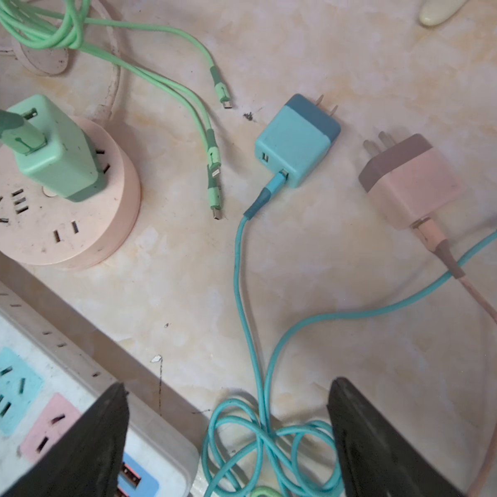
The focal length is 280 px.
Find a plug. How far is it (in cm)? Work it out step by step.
Position in the image: (295, 140)
Endpoints: (275, 116), (324, 155)
Apparent span = √((324 - 275)² + (155 - 116)²) = 63 px
Actual span ≈ 4.1 cm
Distance = focal length · actual span / apparent span = 280 · 4.1 / 63 = 18.2 cm
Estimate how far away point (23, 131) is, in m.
0.13
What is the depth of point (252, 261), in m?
0.20
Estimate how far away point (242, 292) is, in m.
0.19
